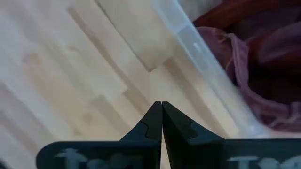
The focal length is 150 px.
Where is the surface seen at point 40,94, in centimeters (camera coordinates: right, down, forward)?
(-19.7, 1.9, 27.1)

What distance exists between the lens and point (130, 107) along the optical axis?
10.27 inches

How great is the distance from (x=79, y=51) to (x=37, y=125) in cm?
17.0

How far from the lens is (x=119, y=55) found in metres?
0.241

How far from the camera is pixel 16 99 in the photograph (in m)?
0.277

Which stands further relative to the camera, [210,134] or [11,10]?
[11,10]

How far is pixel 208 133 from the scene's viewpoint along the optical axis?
0.206 ft

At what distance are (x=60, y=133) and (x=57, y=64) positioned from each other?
13.2 centimetres

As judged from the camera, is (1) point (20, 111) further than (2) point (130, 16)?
Yes

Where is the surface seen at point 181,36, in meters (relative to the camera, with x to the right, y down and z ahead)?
(0.046, -0.072, 0.227)

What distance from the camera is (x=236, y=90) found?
0.782 ft

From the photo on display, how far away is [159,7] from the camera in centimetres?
22.0

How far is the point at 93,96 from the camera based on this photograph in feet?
0.860

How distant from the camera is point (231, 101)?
24.4 centimetres

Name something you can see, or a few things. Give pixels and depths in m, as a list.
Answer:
- maroon hat (254, 61): 0.209 m

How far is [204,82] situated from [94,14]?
0.200 m

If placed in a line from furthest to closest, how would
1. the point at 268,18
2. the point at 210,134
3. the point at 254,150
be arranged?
the point at 268,18 → the point at 210,134 → the point at 254,150

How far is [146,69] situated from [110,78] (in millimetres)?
61
